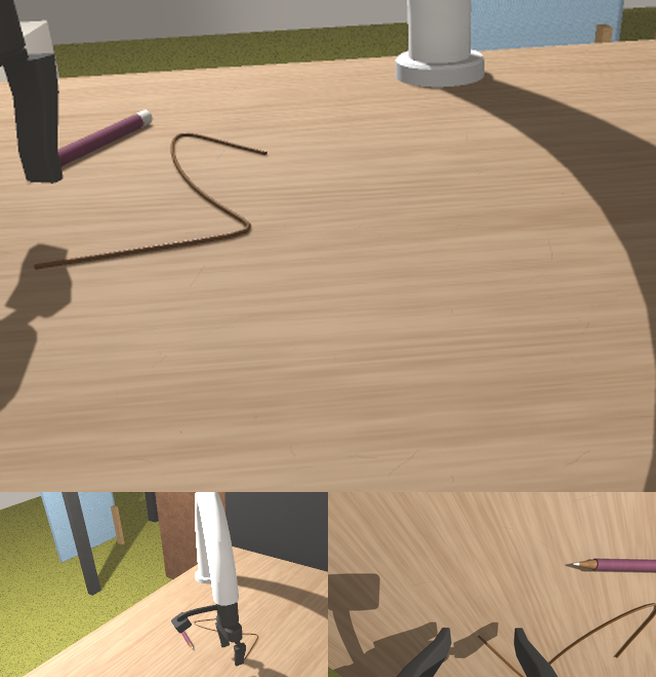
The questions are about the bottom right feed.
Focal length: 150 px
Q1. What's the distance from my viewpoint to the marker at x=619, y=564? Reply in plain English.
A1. Its depth is about 15.7 cm.

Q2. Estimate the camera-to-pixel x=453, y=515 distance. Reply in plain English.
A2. Around 15.0 cm.

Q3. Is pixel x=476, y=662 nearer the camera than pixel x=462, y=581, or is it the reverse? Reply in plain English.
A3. Should be pixel x=462, y=581.

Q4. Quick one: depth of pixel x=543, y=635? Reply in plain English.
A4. Somewhere near 21.2 cm.

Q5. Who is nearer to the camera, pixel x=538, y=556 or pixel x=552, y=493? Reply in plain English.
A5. Pixel x=552, y=493 is nearer.

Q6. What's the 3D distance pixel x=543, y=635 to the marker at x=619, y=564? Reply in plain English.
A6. Looks like 12.2 cm.

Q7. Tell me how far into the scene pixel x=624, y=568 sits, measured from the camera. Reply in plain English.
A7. 15.9 cm, roughly.

